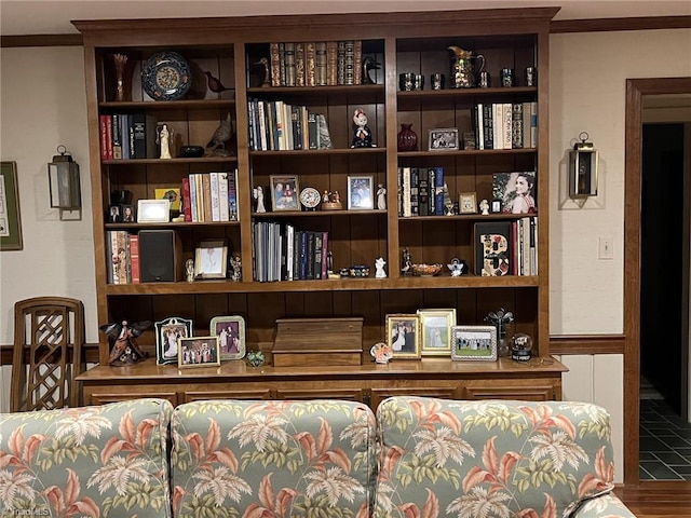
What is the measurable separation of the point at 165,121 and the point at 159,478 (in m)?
2.07

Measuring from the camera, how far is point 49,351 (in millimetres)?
3650

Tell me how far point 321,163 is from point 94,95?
1.19 meters

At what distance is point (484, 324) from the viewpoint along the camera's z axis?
361 cm

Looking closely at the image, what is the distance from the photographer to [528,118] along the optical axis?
331 cm

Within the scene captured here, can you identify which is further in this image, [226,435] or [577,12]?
[577,12]

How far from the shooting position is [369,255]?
3.61 meters

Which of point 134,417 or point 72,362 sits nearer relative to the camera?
point 134,417

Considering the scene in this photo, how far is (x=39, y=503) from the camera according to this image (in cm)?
211

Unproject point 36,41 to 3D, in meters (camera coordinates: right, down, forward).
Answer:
(-1.64, -1.15, 3.54)

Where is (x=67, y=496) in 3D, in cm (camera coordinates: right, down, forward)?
(-88, 75, 211)

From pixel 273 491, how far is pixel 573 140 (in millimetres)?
2428

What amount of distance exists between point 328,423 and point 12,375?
227cm

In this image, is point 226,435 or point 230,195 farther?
point 230,195

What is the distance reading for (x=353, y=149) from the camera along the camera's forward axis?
3322 mm

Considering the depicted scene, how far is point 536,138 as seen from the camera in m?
3.30

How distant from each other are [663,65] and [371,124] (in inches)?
61.0

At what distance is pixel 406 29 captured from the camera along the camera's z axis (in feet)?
10.6

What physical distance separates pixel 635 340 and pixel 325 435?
2179 mm

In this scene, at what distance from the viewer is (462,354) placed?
3.34 m

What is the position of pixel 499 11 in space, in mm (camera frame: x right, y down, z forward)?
(733, -1181, 3182)
